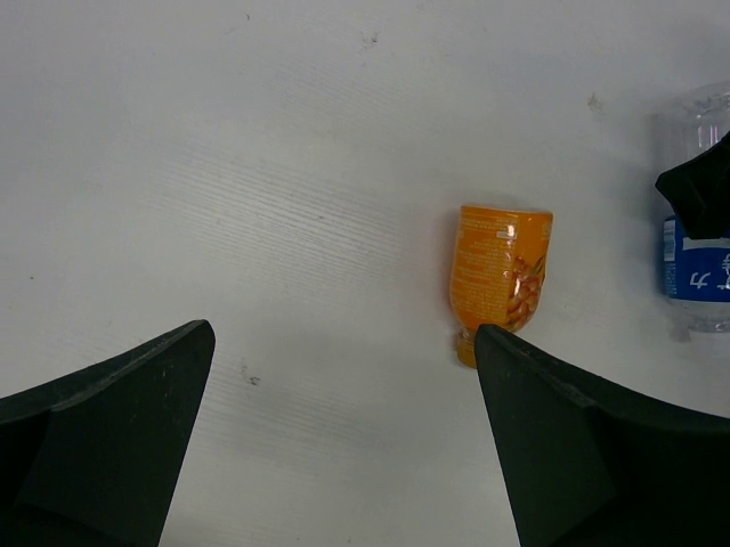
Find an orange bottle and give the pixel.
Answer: (502, 275)
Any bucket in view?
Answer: no
